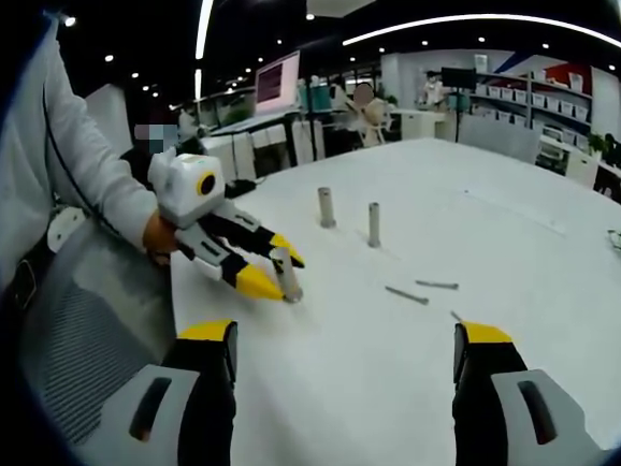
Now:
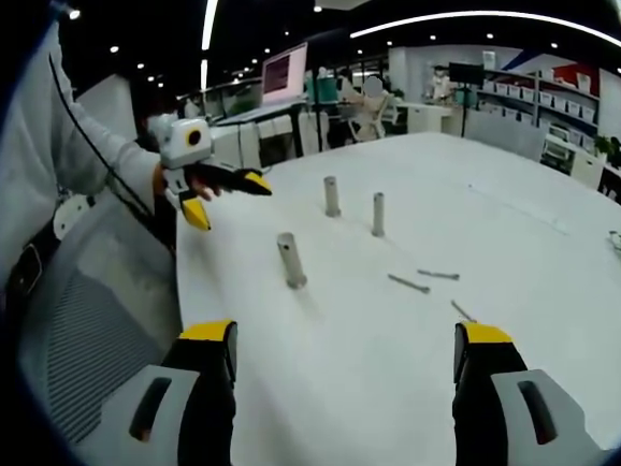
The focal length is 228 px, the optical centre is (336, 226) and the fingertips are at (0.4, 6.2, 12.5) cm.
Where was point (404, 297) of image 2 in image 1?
[401, 308]
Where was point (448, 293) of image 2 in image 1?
[447, 303]
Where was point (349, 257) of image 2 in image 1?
[345, 268]
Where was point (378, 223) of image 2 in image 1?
[374, 234]
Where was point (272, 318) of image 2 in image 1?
[268, 332]
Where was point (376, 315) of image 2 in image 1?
[374, 327]
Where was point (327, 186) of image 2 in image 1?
[321, 196]
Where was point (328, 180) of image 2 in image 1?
[322, 191]
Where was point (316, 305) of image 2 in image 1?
[313, 317]
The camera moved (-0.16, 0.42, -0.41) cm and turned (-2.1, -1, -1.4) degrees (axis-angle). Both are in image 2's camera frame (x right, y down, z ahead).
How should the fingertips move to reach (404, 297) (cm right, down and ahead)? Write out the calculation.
Match in image 1: (401, 308)
Lens distortion: small
Without the rotation = (401, 308) rotated by (2.1, 1, 1.4) degrees = (403, 301)
Disparity in y = 301 - 297 = 4 px, too small to triangulate
Depth by eye ≈ 22.8 cm
Right of the camera ≈ 7.2 cm
Down from the camera ≈ 7.6 cm
From the fingertips = (right, down, depth) - fingertips = (7.2, 7.6, 22.8) - (0.4, 6.2, 12.5) = (6.8, 1.4, 10.3) cm
Between the fingers? no
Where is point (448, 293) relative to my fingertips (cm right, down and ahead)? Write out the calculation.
Match in image 1: (447, 303)
Lens distortion: too large to triangulate
Depth by eye ≈ 22.4 cm
Right of the camera ≈ 12.4 cm
Down from the camera ≈ 7.5 cm
From the fingertips = (right, down, depth) - fingertips = (12.4, 7.5, 22.4) - (0.4, 6.2, 12.5) = (12.0, 1.3, 9.9) cm
Between the fingers? no
